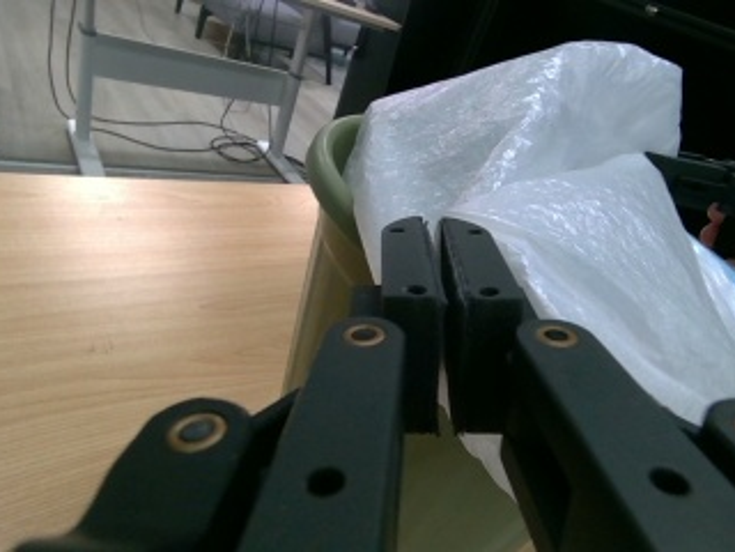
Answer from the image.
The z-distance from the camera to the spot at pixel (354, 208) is 16.6 cm.
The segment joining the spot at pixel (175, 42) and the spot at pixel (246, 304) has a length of 340.4 cm.
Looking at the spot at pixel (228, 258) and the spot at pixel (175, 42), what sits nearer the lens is the spot at pixel (228, 258).
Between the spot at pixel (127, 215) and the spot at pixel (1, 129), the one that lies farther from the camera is the spot at pixel (1, 129).
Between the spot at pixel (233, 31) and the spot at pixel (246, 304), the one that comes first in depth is the spot at pixel (246, 304).
